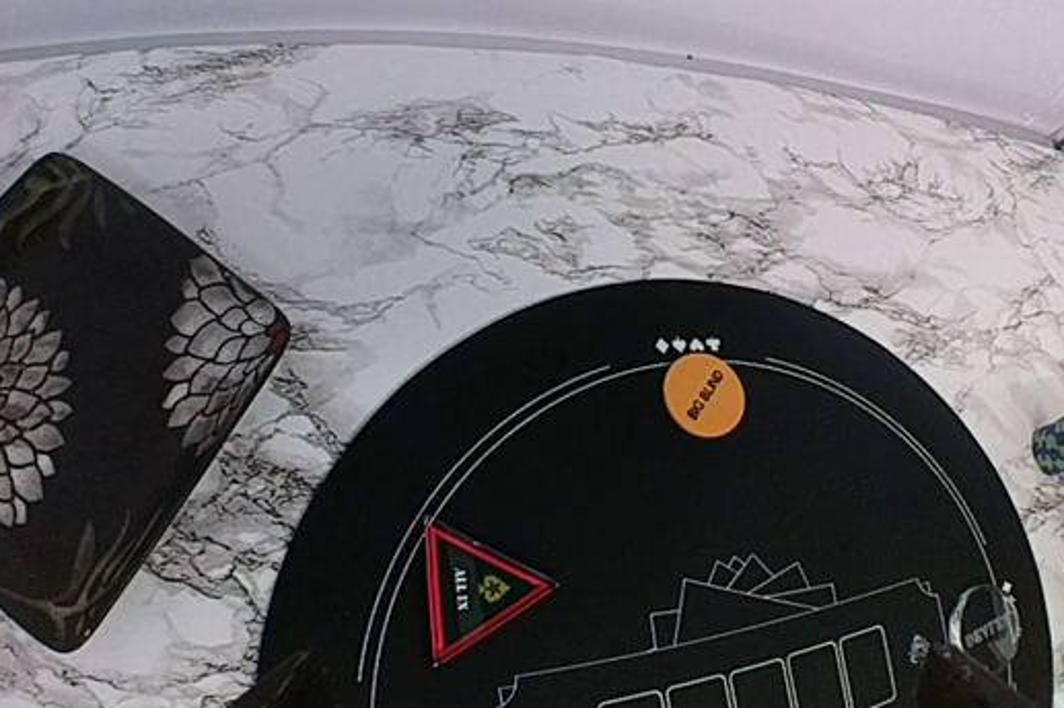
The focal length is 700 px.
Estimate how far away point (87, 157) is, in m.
0.31
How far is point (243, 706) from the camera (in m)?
0.07
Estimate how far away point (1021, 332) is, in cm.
51.7
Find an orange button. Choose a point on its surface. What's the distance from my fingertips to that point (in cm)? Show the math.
Where the fingertips would meet: at (624, 700), depth ≈ 9.3 cm
Orange button: at (706, 398), depth ≈ 38.0 cm
Forward = object depth − fingertip depth = 38.0 − 9.3 = 28.7 cm
Right of the fingertips ≈ 4.8 cm
Down from the fingertips ≈ -2.0 cm
Distance = √(forward² + right² + down²) = √(28.7² + 4.8² + (-2.0)²) = 29.2 cm
